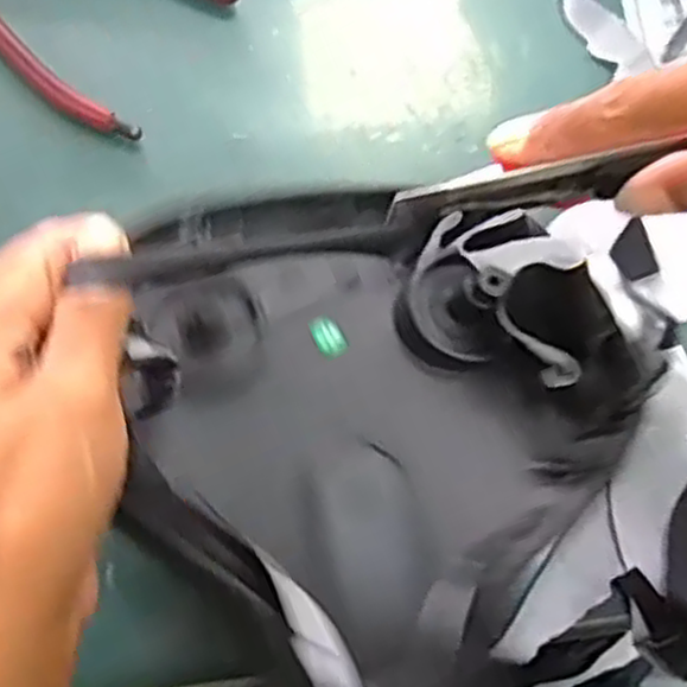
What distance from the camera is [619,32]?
0.397 m

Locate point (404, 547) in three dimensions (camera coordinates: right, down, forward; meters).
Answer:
(0.017, 0.065, 0.280)

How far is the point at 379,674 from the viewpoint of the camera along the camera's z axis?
10.38 inches

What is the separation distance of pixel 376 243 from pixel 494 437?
0.248ft

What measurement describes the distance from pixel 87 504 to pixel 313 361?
11.6 cm

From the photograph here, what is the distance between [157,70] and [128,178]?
0.162 ft

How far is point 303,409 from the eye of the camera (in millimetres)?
289

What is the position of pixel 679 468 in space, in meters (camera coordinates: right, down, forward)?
(0.123, 0.048, 0.354)

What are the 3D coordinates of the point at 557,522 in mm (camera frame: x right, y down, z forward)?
(63, 56, 281)

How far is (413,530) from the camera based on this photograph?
282 mm

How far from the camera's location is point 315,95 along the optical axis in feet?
1.230

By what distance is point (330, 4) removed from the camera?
1.266ft

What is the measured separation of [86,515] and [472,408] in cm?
14.2

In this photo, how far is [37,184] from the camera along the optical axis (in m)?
0.351

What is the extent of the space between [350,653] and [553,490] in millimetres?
81

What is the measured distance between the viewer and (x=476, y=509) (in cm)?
28.2

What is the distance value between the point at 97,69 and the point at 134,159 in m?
0.043

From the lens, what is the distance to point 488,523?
0.918ft
